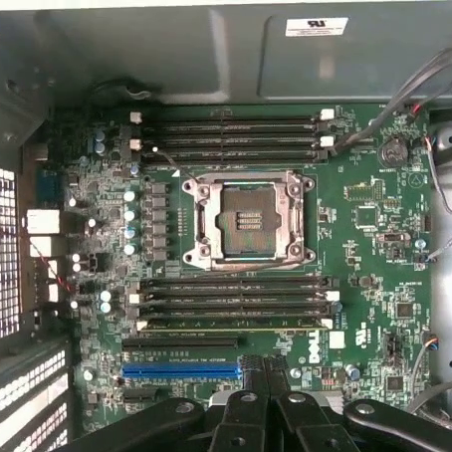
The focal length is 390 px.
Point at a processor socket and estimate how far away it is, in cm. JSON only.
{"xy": [247, 213], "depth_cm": 30.6}
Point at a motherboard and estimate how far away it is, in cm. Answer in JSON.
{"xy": [232, 239], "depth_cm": 30.6}
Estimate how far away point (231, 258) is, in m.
0.30
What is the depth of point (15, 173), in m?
0.27
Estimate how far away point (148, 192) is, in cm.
30.9
